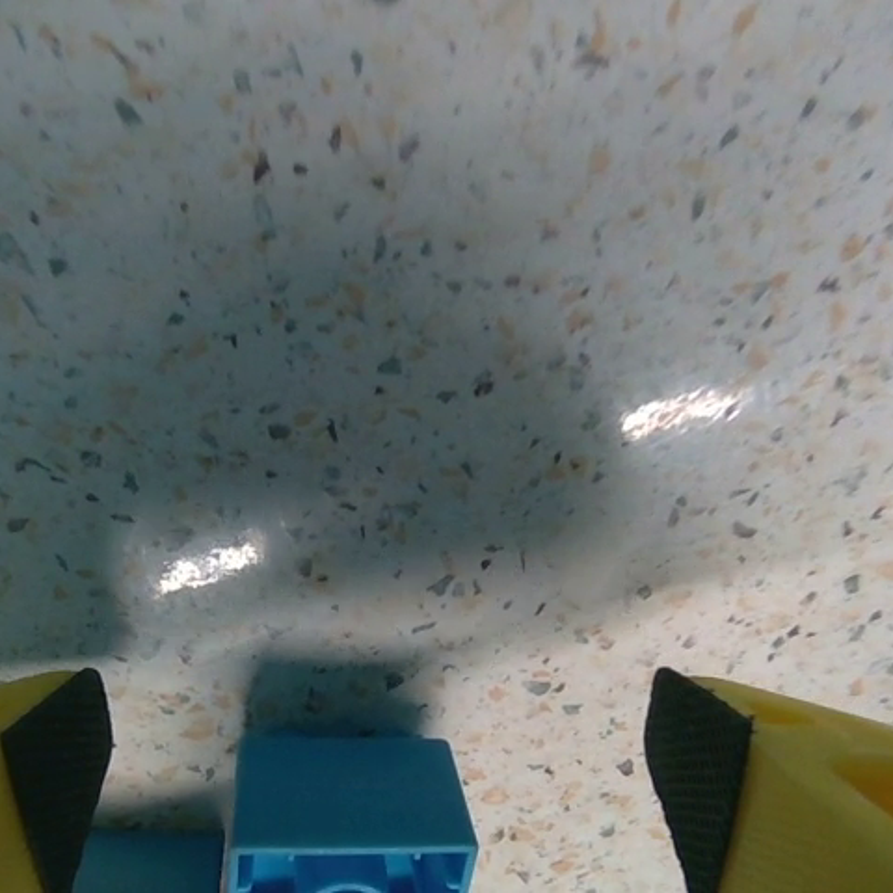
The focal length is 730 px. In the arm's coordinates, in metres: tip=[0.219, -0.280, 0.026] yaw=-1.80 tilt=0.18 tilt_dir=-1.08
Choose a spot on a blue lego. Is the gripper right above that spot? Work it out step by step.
Blue lego: at (352, 821)
Going straight down, the gripper lands at: (364, 642)
Error right in the image ≈ -0.004 m
Error up in the image ≈ -0.013 m
Image right, in the arm's axes = (cos(yaw), sin(yaw)) = (cos(-1.80), sin(-1.80)) = (-0.227, -0.974)
Image up, in the arm's axes = (-sin(yaw), cos(yaw)) = (0.974, -0.227)
Move = error right × image right + error up × image up = -0.004 × (-0.227, -0.974) + (-0.013) × (0.974, -0.227) = (-0.012, 0.007) m
New position = tip + move = (0.219, -0.280) + (-0.012, 0.007) = (0.207, -0.273) m
Length of the move = √((-0.012)² + 0.007²) = 0.014 m
Lined up (within 0.02 m)? 0.014 < 0.02, so yes
